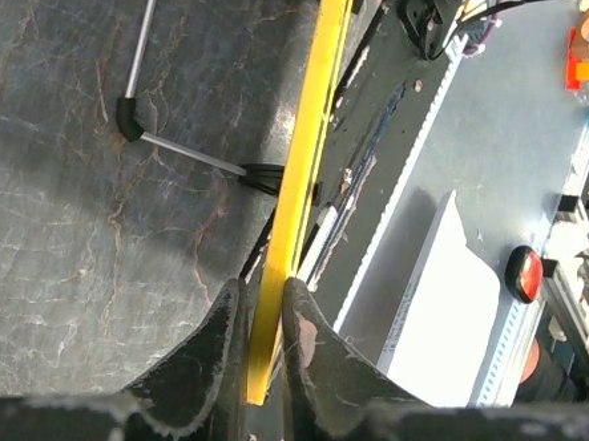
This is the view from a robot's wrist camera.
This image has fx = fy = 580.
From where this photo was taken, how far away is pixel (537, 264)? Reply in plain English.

I'd say 77.0 centimeters.

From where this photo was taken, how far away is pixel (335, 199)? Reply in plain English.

I'd say 48.4 centimeters.

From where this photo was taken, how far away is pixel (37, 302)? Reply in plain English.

I'd say 30.5 centimeters.

